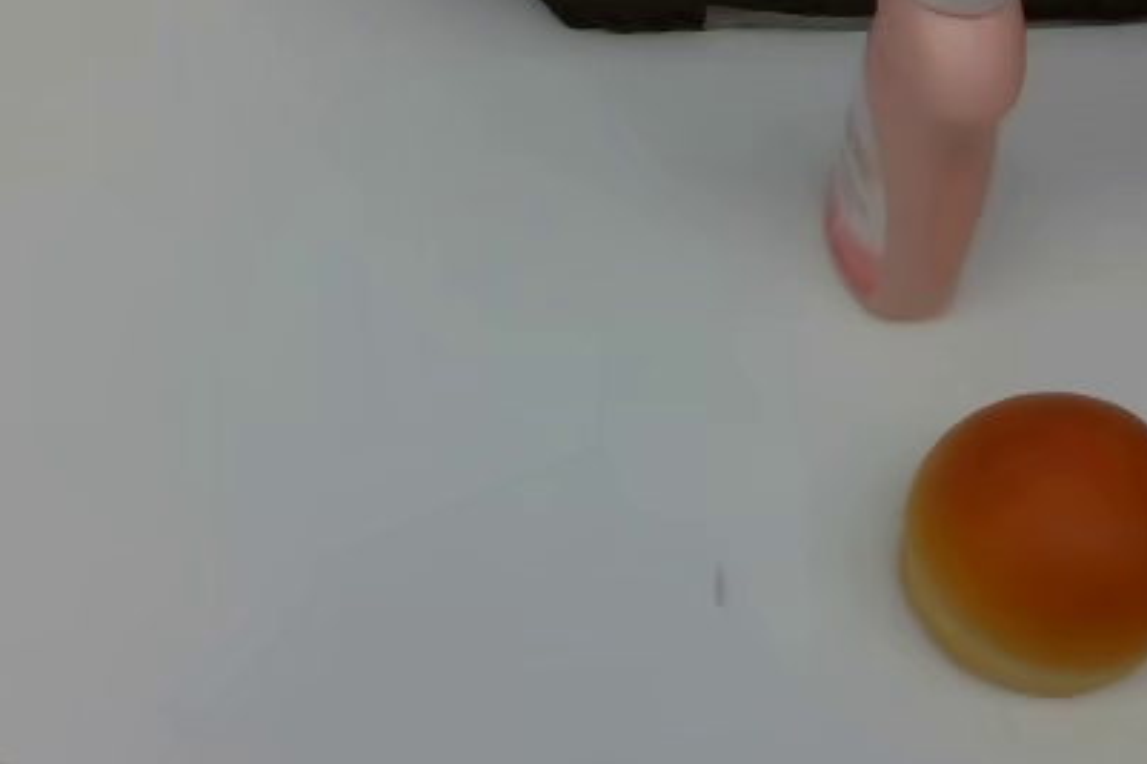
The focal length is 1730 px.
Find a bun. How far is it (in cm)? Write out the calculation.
Position in the image: (1051, 542)
Opposite edges: (1054, 396), (1054, 696)
Apparent size = 696 - 396 = 300 px
Physical size ≈ 6.9 cm
Depth = focal length × physical size / apparent size = 1730 × 6.9 / 300 = 39.8 cm
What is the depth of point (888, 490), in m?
0.449
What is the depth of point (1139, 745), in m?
0.409
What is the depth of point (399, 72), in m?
0.532
